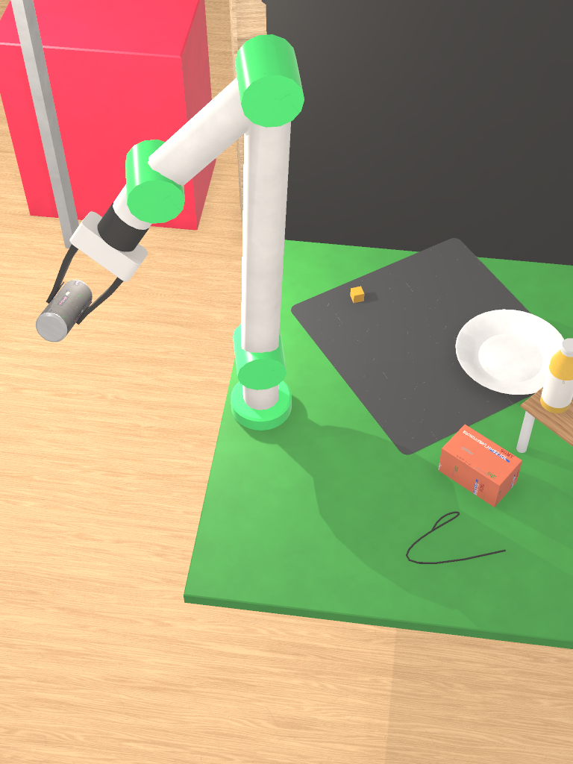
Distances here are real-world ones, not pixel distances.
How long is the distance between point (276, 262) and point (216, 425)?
123.1 cm

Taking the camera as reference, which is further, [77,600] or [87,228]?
[77,600]

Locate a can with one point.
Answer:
(63,311)

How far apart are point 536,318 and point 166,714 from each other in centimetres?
116.9

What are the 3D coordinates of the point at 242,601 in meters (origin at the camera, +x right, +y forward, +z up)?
(-0.074, 1.881, -0.365)

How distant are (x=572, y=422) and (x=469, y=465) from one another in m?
0.19

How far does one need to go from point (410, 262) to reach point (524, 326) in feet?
0.94

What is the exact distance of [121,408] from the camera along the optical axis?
9.924 feet

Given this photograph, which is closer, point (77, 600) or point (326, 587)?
point (326, 587)

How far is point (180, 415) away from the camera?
3009 millimetres

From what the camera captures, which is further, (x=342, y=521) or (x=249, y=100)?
(x=342, y=521)

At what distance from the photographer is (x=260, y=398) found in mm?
2062

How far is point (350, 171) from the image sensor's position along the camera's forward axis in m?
2.52

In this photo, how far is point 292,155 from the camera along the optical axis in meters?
2.51

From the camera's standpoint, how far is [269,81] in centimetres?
151.4

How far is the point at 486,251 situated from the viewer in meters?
2.65

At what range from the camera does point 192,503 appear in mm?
2834

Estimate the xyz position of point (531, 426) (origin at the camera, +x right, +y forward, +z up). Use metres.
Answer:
(0.434, 2.005, -0.079)
